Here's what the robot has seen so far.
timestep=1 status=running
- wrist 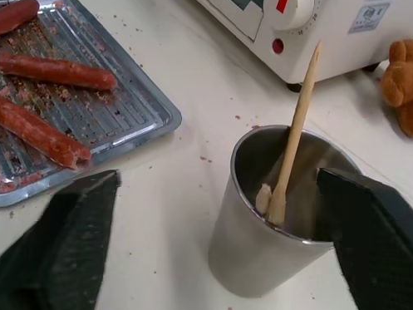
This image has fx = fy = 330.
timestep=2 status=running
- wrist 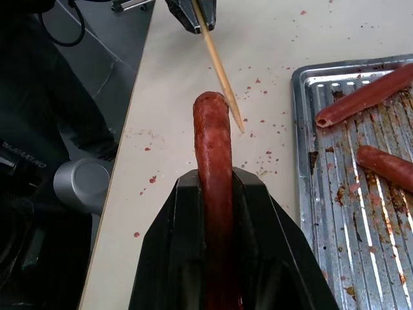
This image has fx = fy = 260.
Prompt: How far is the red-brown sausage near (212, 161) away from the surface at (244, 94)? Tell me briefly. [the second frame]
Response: Just about 189 millimetres.

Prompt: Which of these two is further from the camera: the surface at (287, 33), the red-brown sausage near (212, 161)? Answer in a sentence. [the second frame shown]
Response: The surface at (287, 33) is deeper.

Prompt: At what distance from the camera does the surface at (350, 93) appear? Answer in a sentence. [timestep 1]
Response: I'd say 371 millimetres.

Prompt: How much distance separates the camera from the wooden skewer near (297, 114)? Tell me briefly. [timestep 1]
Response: 161 millimetres.

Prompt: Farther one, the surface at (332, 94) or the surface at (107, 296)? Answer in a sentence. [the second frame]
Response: The surface at (332, 94) is further away.

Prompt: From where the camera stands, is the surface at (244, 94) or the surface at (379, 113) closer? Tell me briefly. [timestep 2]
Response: The surface at (379, 113), by the look of it.

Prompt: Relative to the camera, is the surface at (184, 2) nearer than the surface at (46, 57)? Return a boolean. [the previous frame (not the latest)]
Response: False

